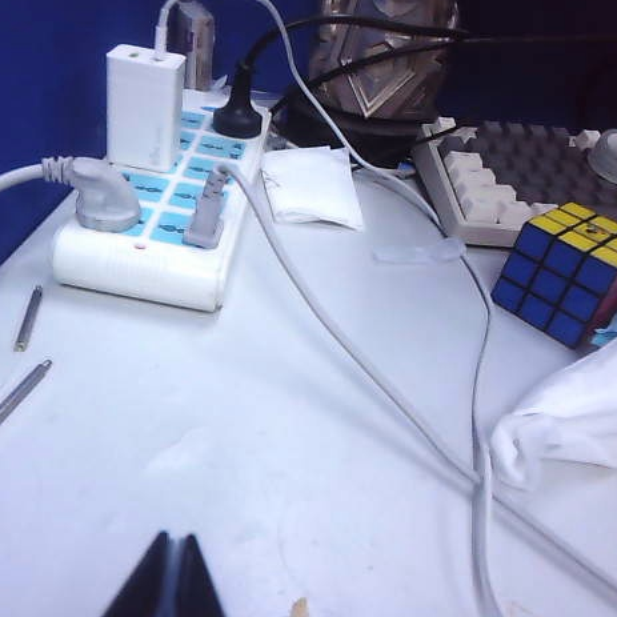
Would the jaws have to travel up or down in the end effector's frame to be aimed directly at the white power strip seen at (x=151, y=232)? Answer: Down
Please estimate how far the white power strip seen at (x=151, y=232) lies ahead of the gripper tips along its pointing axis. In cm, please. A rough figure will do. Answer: 25 cm
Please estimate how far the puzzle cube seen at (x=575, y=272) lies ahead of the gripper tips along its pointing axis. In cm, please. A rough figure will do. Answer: 24 cm
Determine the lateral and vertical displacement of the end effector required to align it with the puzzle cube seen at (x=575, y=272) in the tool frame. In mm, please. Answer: 194 mm right; 70 mm down
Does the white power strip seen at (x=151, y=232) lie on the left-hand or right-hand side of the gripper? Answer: Left
